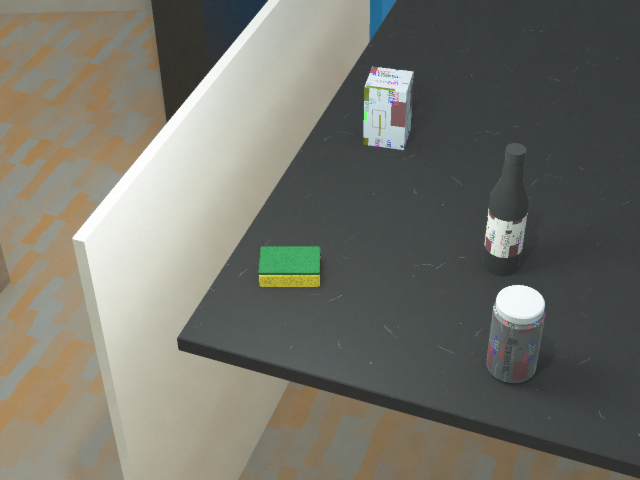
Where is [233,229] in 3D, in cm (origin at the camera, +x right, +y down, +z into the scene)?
(-17.0, -2.1, 215.0)

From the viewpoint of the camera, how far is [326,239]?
183.0cm

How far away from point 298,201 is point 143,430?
0.494 metres

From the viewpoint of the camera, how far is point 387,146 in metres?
2.017

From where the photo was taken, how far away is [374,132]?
6.572ft

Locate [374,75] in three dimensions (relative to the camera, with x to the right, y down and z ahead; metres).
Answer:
(0.098, -0.296, 1.971)

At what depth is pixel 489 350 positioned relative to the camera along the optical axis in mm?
1578

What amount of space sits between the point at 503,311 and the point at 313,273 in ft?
1.124

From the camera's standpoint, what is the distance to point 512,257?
173.3 centimetres

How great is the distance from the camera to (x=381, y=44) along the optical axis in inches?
90.26

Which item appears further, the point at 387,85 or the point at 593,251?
the point at 387,85

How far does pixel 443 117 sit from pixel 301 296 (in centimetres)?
55.3

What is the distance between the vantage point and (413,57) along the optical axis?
7.391 ft

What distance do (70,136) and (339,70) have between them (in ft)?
4.364

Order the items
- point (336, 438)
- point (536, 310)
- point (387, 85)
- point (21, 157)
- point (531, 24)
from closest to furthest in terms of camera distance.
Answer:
point (536, 310)
point (387, 85)
point (531, 24)
point (336, 438)
point (21, 157)

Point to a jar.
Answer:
(515, 334)

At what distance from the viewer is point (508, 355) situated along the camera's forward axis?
154.5 centimetres

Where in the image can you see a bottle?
[507, 216]

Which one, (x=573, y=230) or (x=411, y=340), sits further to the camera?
(x=573, y=230)
